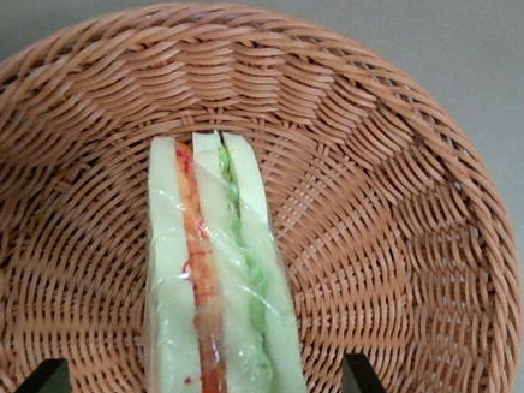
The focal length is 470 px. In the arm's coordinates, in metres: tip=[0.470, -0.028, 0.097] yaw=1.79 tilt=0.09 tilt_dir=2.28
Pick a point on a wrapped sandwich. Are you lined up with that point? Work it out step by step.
Wrapped sandwich: pixel (221, 321)
Spot straight below the gripper: (235, 354)
Error right in the image: about -0.005 m
Error up in the image: about 0.015 m
Image right, in the arm's axes = (cos(yaw), sin(yaw)) = (cos(1.79), sin(1.79)) = (-0.217, 0.976)
Image up, in the arm's axes = (-sin(yaw), cos(yaw)) = (-0.976, -0.217)
Move = error right * image right + error up * image up = -0.005 * (-0.217, 0.976) + 0.015 * (-0.976, -0.217) = (-0.014, -0.008) m
Goal = tip + move = (0.470, -0.028) + (-0.014, -0.008) = (0.456, -0.036) m
Length of the move = sqrt((-0.014)^2 + (-0.008)^2) = 0.016 m
Lined up (within 0.02 m)? 0.016 < 0.02, so yes
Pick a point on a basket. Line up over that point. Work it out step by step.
Basket: pixel (387, 224)
Spot straight below the gripper: (235, 354)
Error right in the image: about 0.082 m
Error up in the image: about 0.030 m
Image right, in the arm's axes = (cos(yaw), sin(yaw)) = (cos(1.79), sin(1.79)) = (-0.217, 0.976)
Image up, in the arm's axes = (-sin(yaw), cos(yaw)) = (-0.976, -0.217)
Move = error right * image right + error up * image up = 0.082 * (-0.217, 0.976) + 0.030 * (-0.976, -0.217) = (-0.047, 0.074) m
Goal = tip + move = (0.470, -0.028) + (-0.047, 0.074) = (0.423, 0.046) m
Length of the move = sqrt((-0.047)^2 + 0.074^2) = 0.088 m
Lined up before moving (within 0.02 m)? 0.088 >= 0.02, so no
